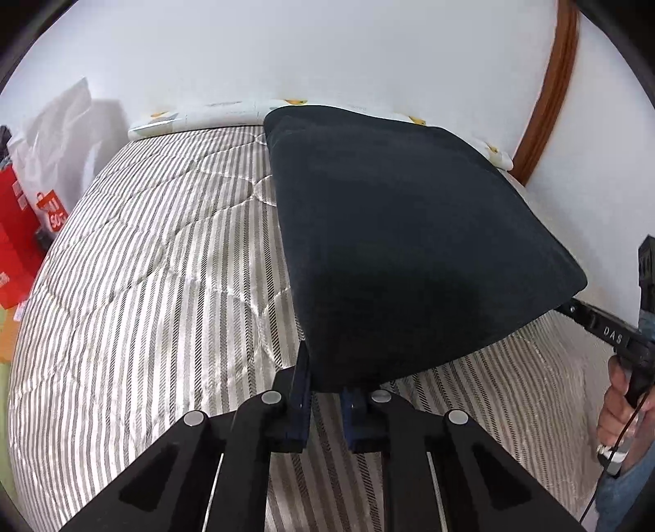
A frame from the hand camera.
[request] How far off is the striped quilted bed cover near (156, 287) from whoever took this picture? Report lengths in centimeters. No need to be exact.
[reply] About 15 cm.
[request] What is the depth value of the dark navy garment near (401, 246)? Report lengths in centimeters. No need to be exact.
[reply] About 12 cm.
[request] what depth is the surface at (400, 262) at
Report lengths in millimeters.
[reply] About 115 mm.
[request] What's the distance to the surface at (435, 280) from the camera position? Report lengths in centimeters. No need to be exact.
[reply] About 11 cm.
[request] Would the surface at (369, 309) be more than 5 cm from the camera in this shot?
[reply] Yes.
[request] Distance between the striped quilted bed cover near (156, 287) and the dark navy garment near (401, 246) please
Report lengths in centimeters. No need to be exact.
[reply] About 16 cm.
